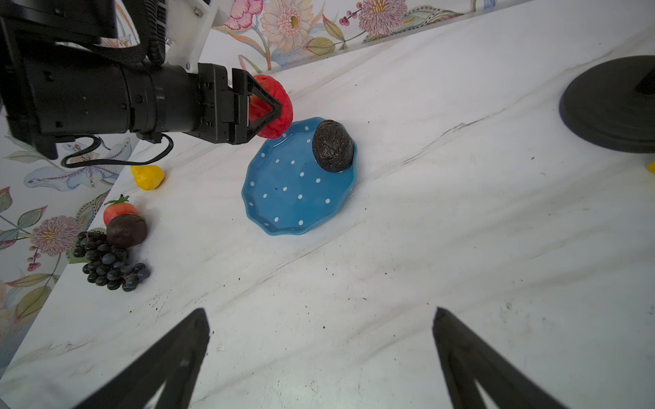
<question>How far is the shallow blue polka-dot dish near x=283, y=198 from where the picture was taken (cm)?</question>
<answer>36.0 cm</answer>
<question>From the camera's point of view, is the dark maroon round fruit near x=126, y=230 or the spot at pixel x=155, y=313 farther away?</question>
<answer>the dark maroon round fruit near x=126, y=230</answer>
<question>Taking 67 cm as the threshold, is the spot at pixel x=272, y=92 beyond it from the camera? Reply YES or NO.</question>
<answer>NO</answer>
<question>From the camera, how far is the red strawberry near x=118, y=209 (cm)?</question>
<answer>46.6 cm</answer>
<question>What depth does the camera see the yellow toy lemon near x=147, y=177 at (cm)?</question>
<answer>49.0 cm</answer>
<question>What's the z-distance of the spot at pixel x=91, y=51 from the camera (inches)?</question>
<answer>6.3 in</answer>
